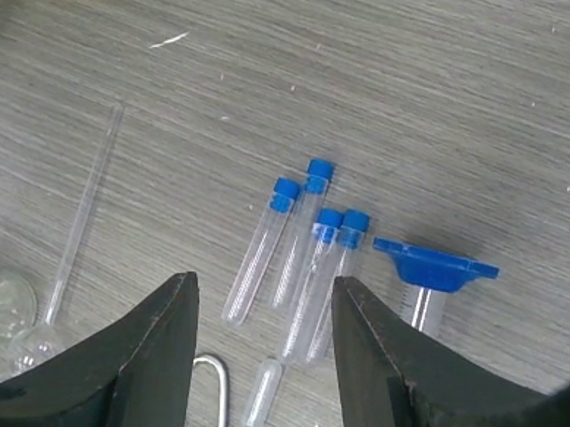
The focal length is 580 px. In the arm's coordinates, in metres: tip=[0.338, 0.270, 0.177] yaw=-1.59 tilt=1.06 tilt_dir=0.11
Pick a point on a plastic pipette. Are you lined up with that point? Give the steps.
Plastic pipette: at (261, 396)
Spot straight below the gripper: (338, 303)
Offset right in the picture ≈ -0.042 m
Offset up in the picture ≈ -0.048 m
Picture right, in the arm's axes = (cos(yaw), sin(yaw)) = (cos(-1.59), sin(-1.59)) = (-0.019, -1.000)
Picture up, in the arm's axes = (-sin(yaw), cos(yaw)) = (1.000, -0.019)
Move = offset right · picture right + offset up · picture up = -0.042 · (-0.019, -1.000) + (-0.048) · (1.000, -0.019) = (-0.047, 0.043) m
Goal = tip + move = (0.338, 0.270) + (-0.047, 0.043) = (0.291, 0.313) m
Distance to move = √((-0.047)² + 0.043²) = 0.064 m
Lined up (within 0.02 m)? 0.064 ≥ 0.02, so no
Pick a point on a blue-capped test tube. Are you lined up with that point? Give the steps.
Blue-capped test tube: at (285, 197)
Spot straight below the gripper: (338, 303)
Offset right in the picture ≈ -0.026 m
Offset up in the picture ≈ 0.057 m
Picture right, in the arm's axes = (cos(yaw), sin(yaw)) = (cos(-1.59), sin(-1.59)) = (-0.019, -1.000)
Picture up, in the arm's axes = (-sin(yaw), cos(yaw)) = (1.000, -0.019)
Move = offset right · picture right + offset up · picture up = -0.026 · (-0.019, -1.000) + 0.057 · (1.000, -0.019) = (0.057, 0.025) m
Goal = tip + move = (0.338, 0.270) + (0.057, 0.025) = (0.395, 0.295) m
Distance to move = √(0.057² + 0.025²) = 0.062 m
Lined up (within 0.02 m)? 0.062 ≥ 0.02, so no
